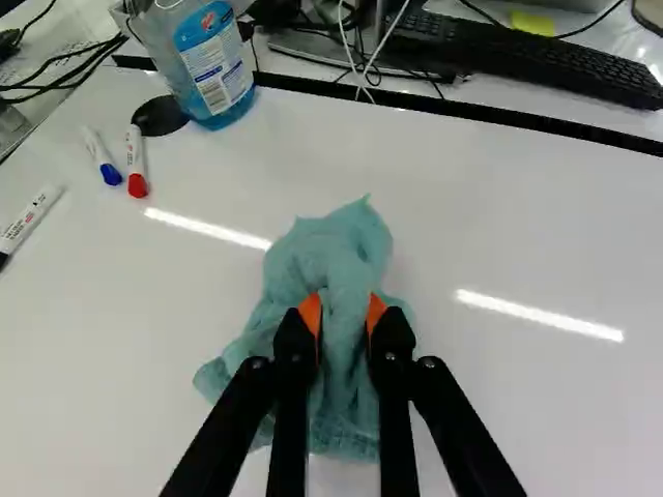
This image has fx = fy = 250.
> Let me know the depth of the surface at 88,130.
About 32.8 cm.
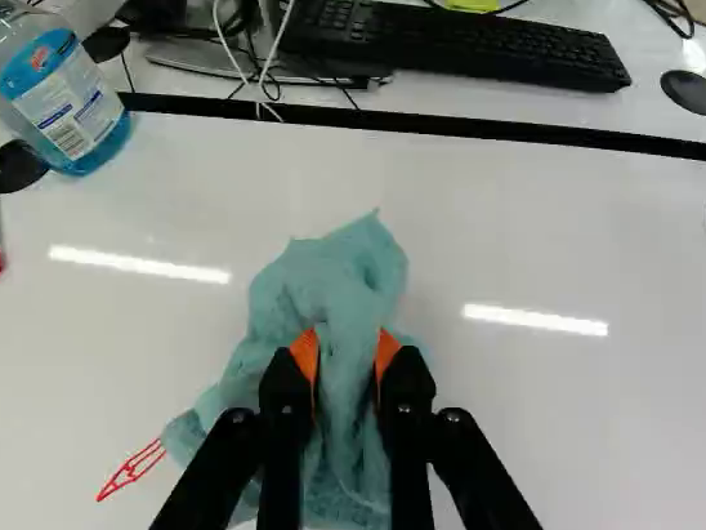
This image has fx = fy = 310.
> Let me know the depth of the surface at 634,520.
About 20.8 cm.
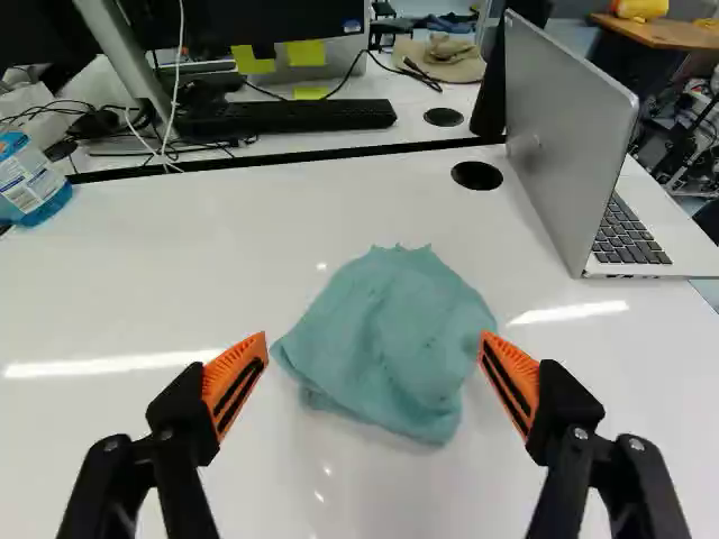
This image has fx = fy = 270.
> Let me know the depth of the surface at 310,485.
About 21.3 cm.
